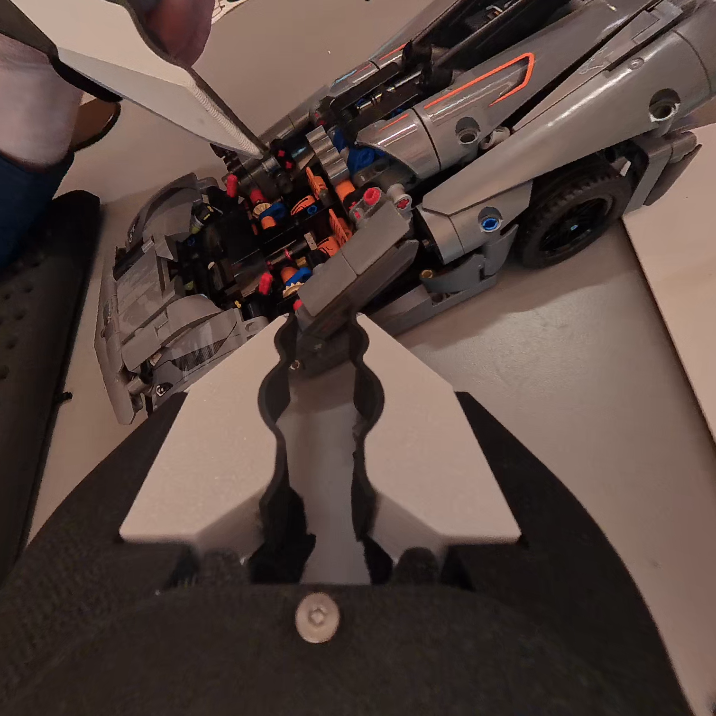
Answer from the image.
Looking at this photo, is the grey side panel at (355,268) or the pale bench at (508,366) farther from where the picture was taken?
The pale bench

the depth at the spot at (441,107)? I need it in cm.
13.6 centimetres

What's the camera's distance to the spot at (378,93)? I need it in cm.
15.0 centimetres

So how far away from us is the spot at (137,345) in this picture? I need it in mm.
167 millimetres

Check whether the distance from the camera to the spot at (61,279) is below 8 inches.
No

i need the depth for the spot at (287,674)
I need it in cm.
4.4 centimetres

